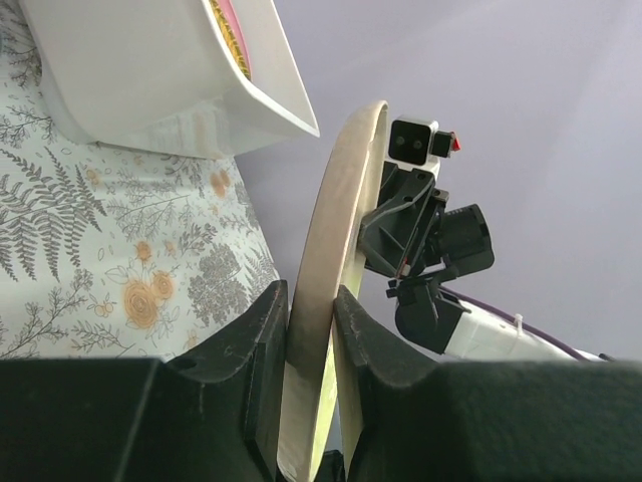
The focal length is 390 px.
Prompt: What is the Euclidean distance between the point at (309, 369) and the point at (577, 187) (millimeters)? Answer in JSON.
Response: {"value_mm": 680}

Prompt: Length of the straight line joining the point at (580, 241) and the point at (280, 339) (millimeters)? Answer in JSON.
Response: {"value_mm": 697}

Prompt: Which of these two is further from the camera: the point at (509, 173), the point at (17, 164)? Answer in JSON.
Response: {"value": "point at (509, 173)"}

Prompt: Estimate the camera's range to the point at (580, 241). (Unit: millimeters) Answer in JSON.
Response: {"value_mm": 650}

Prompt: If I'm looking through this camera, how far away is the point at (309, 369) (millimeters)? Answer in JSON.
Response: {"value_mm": 131}

